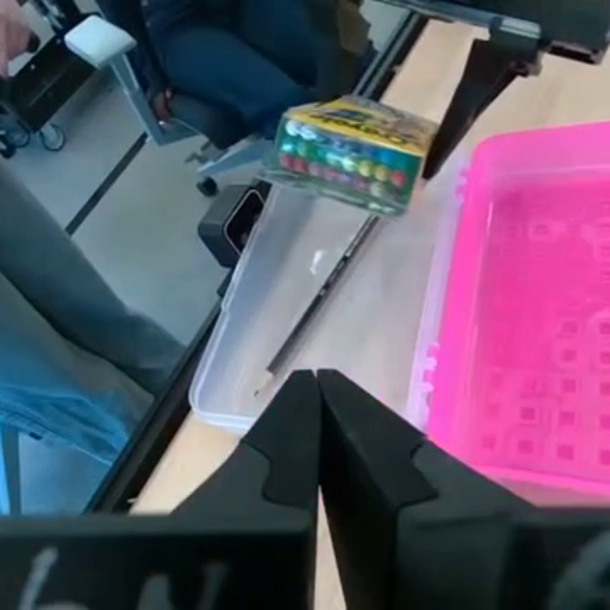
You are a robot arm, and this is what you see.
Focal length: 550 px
The yellow-green crayon box at <351, 143> is how far from the camera in cm? -> 25.3
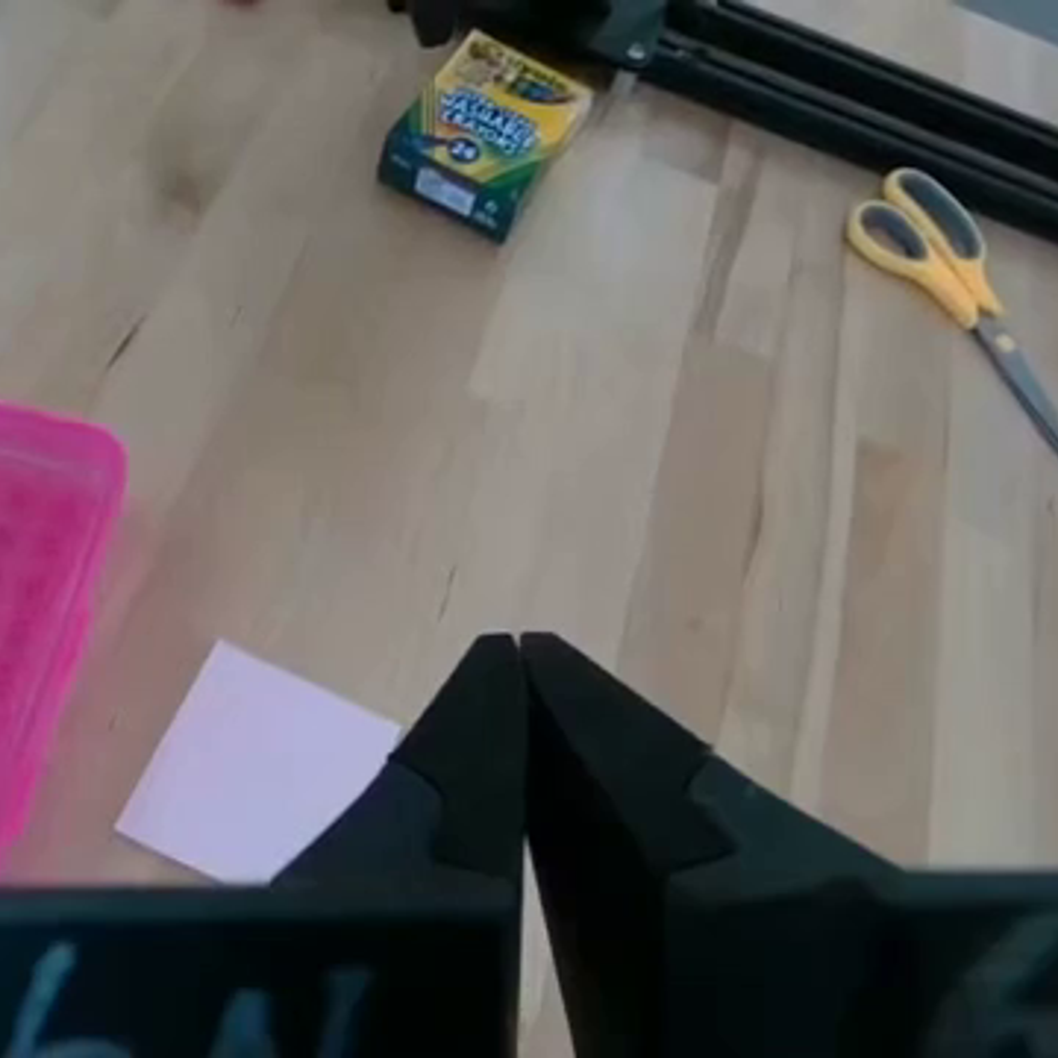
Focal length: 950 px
The yellow-handled scissors at <915, 233> is how far from the camera in cm? -> 52.0
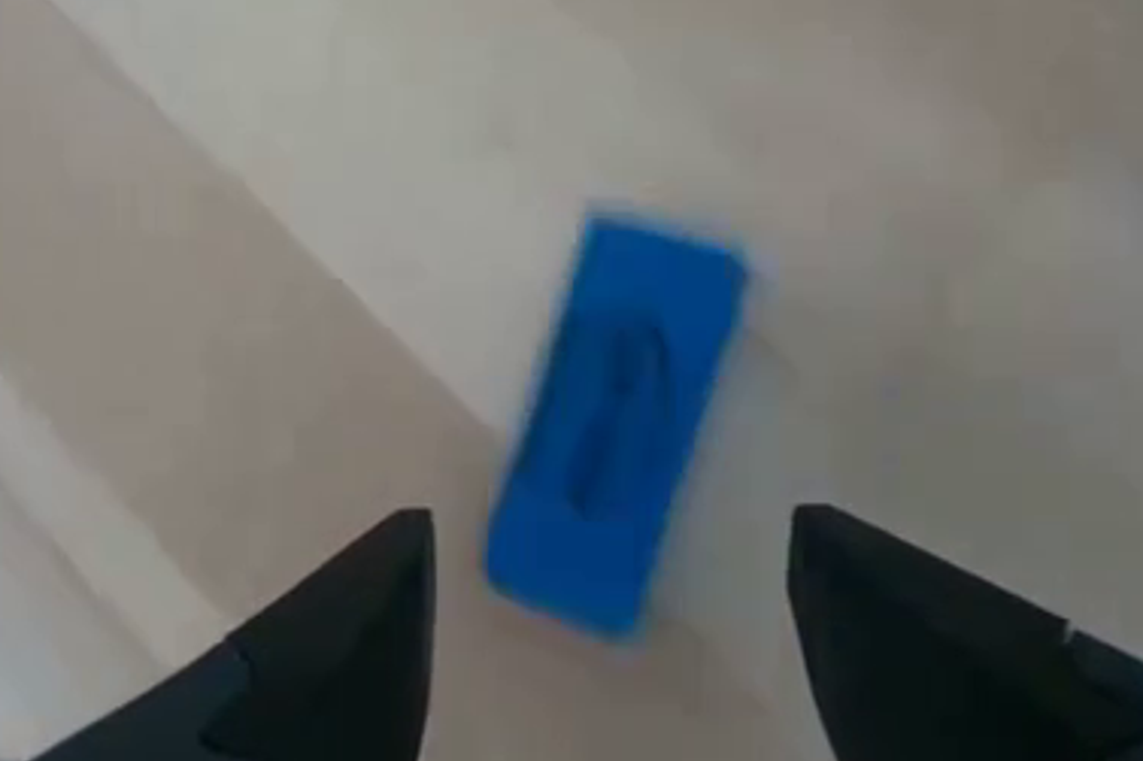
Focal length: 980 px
The small blue eraser at <647, 316> is how far from the camera in cm? -> 11.4
